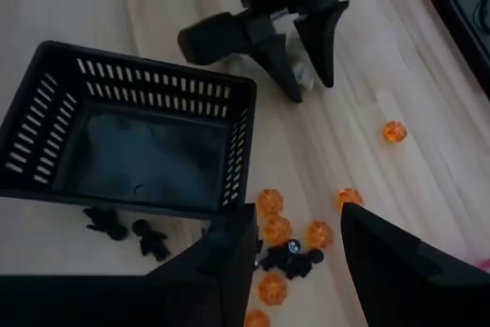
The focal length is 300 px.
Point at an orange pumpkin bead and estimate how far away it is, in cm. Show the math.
Location: (319, 235)
Endpoints: (319, 221), (319, 248)
Apparent size = 248 - 221 = 27 px
True size ≈ 2.3 cm
Depth = focal length · true size / apparent size = 300 · 2.3 / 27 = 25.6 cm
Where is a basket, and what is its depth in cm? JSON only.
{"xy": [124, 136], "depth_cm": 24.6}
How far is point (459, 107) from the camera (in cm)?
34.6
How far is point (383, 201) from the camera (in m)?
0.280
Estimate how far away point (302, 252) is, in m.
0.245
